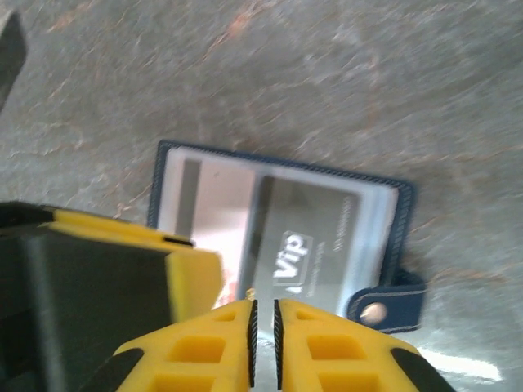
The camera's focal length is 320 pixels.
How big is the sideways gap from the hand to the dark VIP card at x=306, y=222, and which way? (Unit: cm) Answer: Right 2.2 centimeters
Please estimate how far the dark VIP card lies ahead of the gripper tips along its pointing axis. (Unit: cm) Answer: About 8.4 centimeters
